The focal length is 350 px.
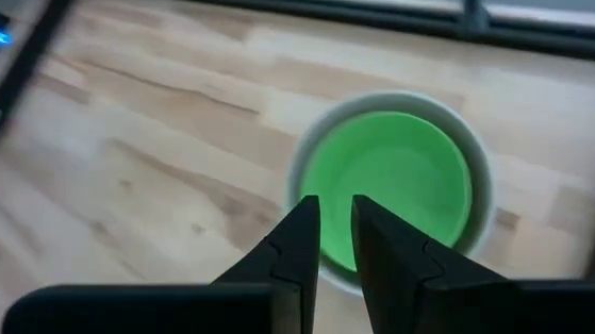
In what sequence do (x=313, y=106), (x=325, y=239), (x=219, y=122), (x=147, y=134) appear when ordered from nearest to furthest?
1. (x=325, y=239)
2. (x=313, y=106)
3. (x=219, y=122)
4. (x=147, y=134)

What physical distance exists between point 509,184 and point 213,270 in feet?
0.963

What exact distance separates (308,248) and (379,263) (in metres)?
0.019

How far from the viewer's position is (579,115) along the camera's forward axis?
0.266 m

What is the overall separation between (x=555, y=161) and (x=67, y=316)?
32.4 centimetres

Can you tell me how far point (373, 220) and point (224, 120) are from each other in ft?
1.183

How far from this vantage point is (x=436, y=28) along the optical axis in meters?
0.327

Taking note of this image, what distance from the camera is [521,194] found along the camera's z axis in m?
0.270

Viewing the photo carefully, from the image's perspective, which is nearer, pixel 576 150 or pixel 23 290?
pixel 576 150

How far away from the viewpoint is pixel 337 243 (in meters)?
0.263

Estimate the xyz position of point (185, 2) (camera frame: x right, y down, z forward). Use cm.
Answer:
(-17.0, -25.0, 52.2)

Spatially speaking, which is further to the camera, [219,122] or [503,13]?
[219,122]

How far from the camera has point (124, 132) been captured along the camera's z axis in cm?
49.6

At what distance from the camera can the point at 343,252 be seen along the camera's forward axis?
0.252 m

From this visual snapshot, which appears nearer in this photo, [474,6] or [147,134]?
[474,6]

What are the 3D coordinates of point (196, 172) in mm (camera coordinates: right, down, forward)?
(-120, 7, 419)

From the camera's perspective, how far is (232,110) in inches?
16.60

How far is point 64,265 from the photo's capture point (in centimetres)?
47.1

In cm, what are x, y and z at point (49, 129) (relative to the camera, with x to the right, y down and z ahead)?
(-41.0, -6.3, 58.0)

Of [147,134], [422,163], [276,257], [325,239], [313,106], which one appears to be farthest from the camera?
[147,134]

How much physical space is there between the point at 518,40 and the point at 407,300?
31.5cm

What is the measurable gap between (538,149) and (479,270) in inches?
10.55

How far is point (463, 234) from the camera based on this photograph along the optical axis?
222 millimetres
